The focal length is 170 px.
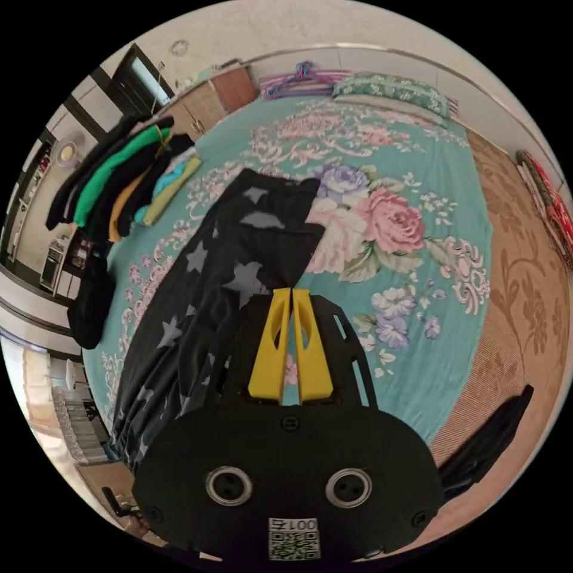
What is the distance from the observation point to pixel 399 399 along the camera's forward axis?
6.70 inches

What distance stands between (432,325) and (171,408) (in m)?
0.474

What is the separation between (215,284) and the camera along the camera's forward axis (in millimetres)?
286

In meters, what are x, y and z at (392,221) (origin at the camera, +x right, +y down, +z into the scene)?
(0.175, -0.120, 0.236)

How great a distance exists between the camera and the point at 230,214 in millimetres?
325

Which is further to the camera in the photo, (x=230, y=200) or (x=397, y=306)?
(x=230, y=200)

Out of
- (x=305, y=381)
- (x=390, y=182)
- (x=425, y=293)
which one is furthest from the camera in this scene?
(x=390, y=182)

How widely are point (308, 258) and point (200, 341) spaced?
0.229 meters

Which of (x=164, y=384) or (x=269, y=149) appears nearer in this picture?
(x=164, y=384)

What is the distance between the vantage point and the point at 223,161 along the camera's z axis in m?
0.433

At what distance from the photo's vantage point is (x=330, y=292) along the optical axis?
9.29 inches

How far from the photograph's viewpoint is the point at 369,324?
210mm

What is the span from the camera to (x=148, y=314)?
316mm

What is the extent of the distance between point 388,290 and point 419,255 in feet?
0.278

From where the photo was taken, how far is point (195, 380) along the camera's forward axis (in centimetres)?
24.4

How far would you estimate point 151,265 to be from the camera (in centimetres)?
37.1

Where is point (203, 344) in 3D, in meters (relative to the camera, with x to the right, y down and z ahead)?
(-0.145, 0.089, 0.259)

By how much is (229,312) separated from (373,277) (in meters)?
0.229

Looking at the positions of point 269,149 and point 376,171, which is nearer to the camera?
point 376,171

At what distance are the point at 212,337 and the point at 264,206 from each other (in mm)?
264

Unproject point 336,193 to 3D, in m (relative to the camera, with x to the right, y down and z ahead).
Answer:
(0.092, -0.185, 0.277)

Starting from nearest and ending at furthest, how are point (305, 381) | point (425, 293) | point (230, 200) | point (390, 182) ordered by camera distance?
1. point (305, 381)
2. point (425, 293)
3. point (390, 182)
4. point (230, 200)

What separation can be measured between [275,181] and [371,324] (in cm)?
33.1
